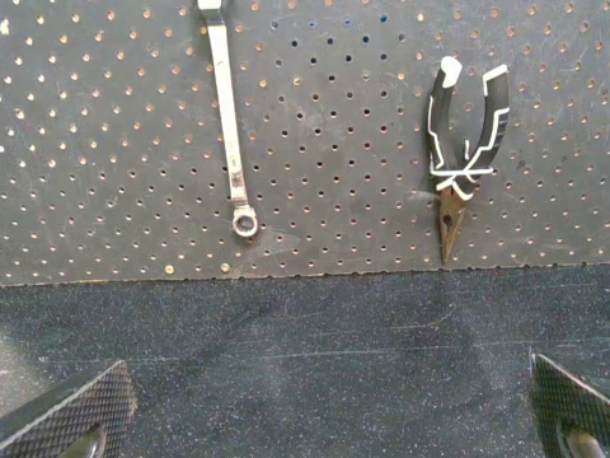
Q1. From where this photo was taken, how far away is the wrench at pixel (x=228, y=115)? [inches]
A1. The wrench at pixel (x=228, y=115) sits about 12.2 in away.

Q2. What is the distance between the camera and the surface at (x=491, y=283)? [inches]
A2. Roughly 13.7 in.

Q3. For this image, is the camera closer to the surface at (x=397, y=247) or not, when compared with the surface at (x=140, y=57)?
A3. no

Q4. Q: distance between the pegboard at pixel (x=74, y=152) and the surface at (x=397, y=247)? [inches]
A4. Looks like 11.1 in.

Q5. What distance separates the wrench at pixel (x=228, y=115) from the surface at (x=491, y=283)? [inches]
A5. About 10.1 in.

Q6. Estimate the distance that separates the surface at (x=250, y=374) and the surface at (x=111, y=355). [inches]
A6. That's roughly 4.4 in.

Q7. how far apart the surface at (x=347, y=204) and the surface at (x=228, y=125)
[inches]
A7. I'd say 4.5 in.

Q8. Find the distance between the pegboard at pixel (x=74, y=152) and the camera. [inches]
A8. I'd say 13.5 in.

